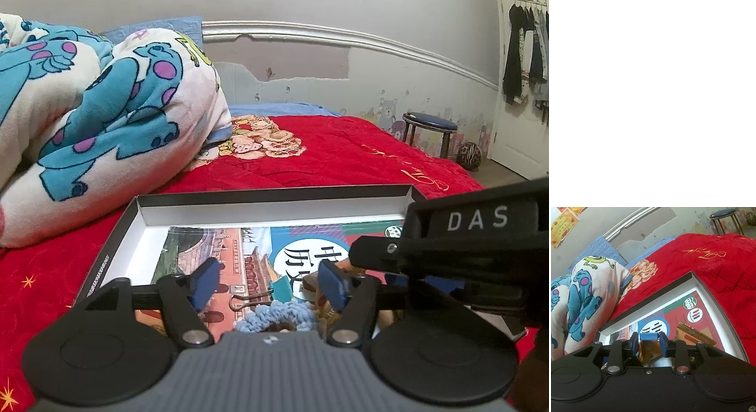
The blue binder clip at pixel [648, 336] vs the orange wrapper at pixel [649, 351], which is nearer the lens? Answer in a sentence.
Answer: When the blue binder clip at pixel [648, 336] and the orange wrapper at pixel [649, 351] are compared by distance to the camera, the closer is the blue binder clip.
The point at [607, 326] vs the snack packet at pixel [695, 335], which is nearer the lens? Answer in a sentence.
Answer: When the point at [607, 326] and the snack packet at pixel [695, 335] are compared by distance to the camera, the closer is the snack packet at pixel [695, 335].
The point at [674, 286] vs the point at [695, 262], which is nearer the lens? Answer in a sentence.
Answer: When the point at [674, 286] and the point at [695, 262] are compared by distance to the camera, the closer is the point at [674, 286].
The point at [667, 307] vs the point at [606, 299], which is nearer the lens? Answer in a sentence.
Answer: When the point at [667, 307] and the point at [606, 299] are compared by distance to the camera, the closer is the point at [667, 307].
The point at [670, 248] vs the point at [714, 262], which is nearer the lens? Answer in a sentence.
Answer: When the point at [670, 248] and the point at [714, 262] are compared by distance to the camera, the closer is the point at [714, 262].
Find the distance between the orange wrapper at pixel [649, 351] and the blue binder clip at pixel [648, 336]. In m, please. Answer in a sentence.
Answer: The Euclidean distance from the orange wrapper at pixel [649, 351] to the blue binder clip at pixel [648, 336] measures 0.055 m.
